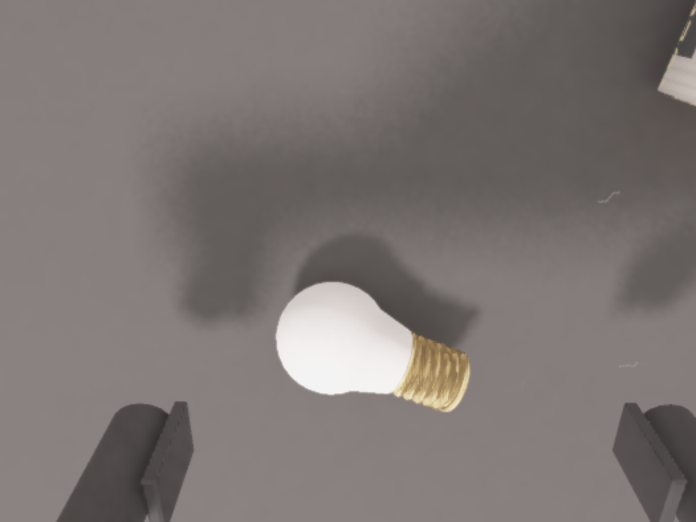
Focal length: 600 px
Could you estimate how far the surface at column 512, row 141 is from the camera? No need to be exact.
about 12 cm
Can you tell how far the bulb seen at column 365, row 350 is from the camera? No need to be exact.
about 11 cm
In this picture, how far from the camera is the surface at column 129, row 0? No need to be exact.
about 10 cm
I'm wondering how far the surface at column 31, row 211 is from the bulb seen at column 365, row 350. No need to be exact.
about 7 cm
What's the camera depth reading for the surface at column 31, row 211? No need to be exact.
about 12 cm
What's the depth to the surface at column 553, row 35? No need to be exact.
about 11 cm
